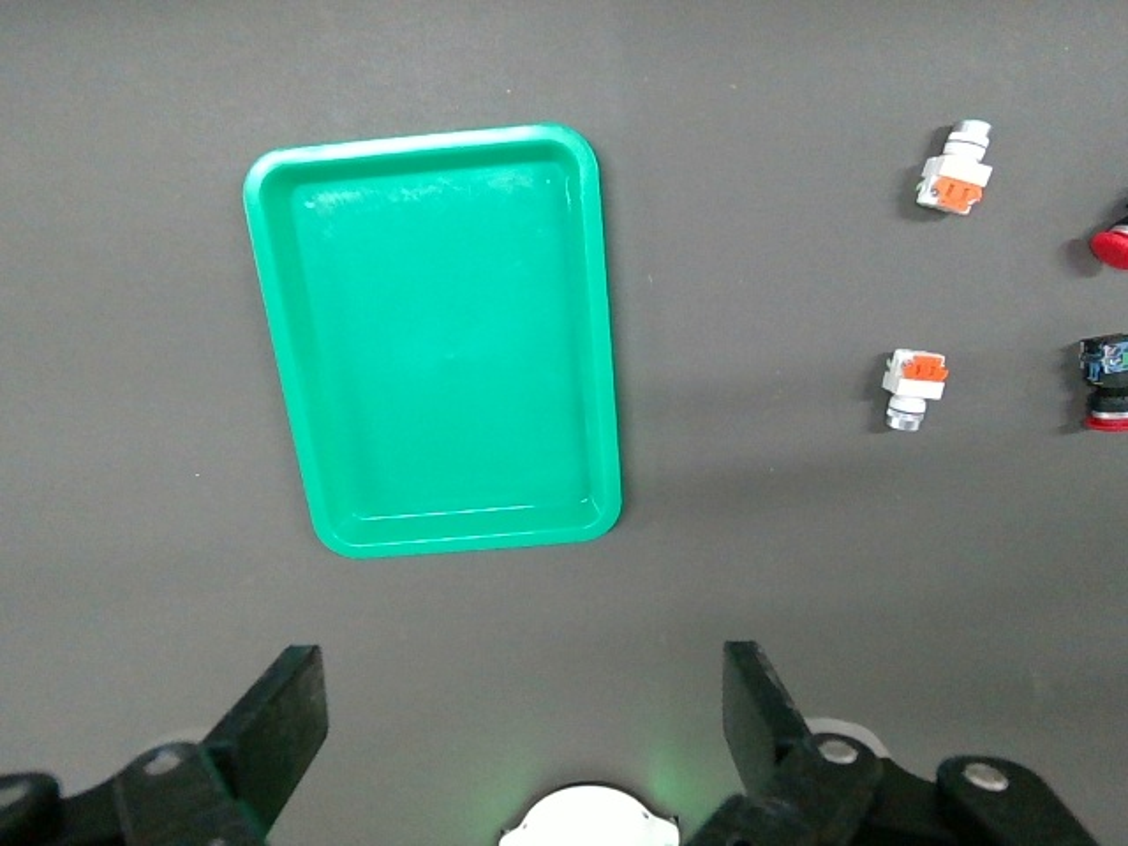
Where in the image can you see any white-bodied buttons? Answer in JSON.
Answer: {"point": [913, 383]}
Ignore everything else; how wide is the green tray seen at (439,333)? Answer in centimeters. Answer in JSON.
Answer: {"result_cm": 26.6}
